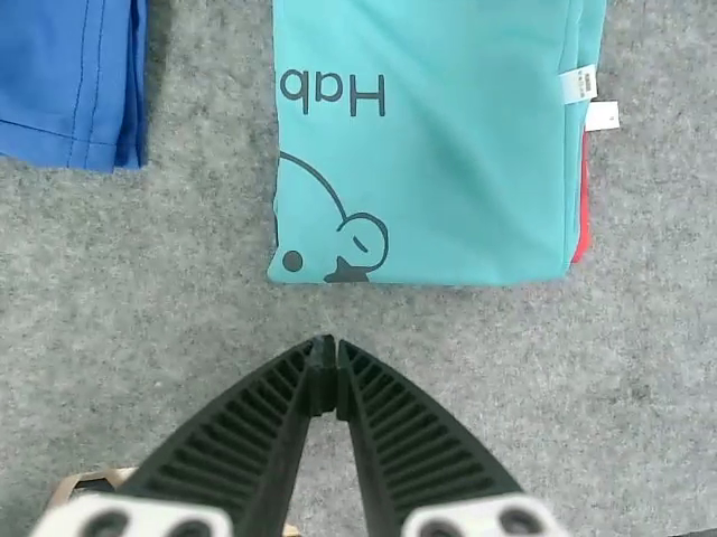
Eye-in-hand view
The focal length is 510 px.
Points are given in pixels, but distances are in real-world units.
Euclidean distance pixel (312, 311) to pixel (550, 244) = 0.12 m
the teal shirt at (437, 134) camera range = 0.23 m
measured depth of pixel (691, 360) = 0.31 m
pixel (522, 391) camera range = 0.30 m
